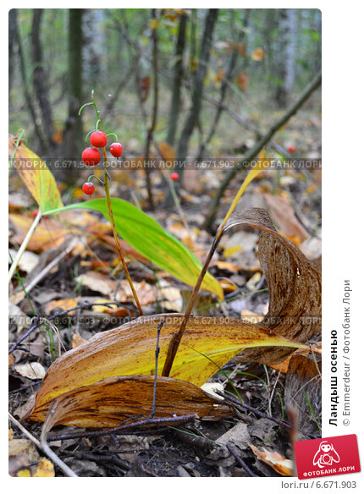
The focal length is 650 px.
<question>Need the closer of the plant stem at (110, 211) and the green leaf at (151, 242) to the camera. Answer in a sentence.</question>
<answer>The plant stem is closer.</answer>
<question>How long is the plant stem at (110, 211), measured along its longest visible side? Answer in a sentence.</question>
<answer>It's about 110 millimeters long.</answer>
